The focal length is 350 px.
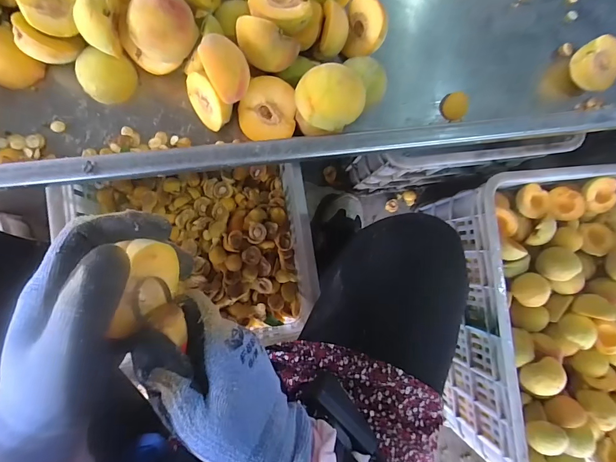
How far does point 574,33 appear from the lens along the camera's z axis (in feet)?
1.438

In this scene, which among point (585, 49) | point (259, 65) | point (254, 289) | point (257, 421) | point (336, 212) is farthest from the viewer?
point (336, 212)

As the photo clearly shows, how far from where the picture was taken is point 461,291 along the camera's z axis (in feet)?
1.197

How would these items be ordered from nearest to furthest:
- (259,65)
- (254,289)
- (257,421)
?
(257,421)
(259,65)
(254,289)

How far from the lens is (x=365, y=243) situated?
0.388 metres

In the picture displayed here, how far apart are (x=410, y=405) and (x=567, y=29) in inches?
18.94

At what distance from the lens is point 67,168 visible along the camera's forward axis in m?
0.310

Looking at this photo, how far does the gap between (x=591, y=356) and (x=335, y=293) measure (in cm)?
58.2

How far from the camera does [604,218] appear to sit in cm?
65.2

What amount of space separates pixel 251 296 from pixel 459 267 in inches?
14.50

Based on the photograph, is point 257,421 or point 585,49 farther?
point 585,49

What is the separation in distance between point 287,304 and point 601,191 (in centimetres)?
57.3

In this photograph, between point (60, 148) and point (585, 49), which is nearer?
point (60, 148)

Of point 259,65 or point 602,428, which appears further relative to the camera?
point 602,428

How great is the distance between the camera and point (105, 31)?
308 millimetres

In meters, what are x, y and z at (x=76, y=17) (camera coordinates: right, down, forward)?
(-0.208, -0.191, 0.304)

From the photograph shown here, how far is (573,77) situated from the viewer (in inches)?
16.93

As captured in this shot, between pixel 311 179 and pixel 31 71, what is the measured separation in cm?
54.6

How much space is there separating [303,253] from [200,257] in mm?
196

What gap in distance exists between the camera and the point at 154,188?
0.630 m

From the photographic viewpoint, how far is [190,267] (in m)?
0.602

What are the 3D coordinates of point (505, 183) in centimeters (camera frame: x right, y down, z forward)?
(32.1, -7.8, 57.9)

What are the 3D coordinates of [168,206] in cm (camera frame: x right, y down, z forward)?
(-25.1, -4.4, 61.4)
